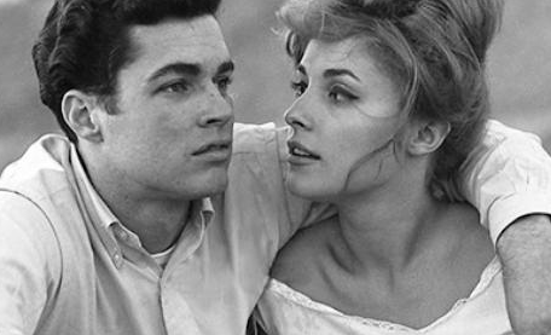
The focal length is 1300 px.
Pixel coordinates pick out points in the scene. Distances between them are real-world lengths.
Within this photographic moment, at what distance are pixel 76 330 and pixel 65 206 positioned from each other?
20 cm

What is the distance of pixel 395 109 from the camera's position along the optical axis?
2.22m

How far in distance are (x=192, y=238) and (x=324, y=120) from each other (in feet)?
1.03

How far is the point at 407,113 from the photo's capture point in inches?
88.1

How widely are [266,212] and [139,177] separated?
0.28m

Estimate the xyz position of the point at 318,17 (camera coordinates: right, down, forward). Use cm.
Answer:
(7, -26, 226)

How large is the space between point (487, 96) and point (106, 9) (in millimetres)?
692

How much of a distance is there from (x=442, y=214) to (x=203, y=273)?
45cm

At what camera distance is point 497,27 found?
2291 mm

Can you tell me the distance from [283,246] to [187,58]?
43 centimetres

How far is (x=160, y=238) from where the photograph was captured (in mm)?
2251

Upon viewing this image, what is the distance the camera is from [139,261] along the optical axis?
7.21ft

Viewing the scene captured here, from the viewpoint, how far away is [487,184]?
2.23 metres

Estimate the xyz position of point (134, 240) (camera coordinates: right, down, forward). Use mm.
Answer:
(-234, 120, 2168)

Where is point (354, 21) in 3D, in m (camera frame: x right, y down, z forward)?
(0.14, -0.25, 2.23)

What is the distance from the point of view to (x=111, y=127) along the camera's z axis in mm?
2235

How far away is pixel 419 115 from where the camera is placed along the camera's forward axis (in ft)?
7.45

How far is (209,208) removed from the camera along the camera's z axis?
2290 mm
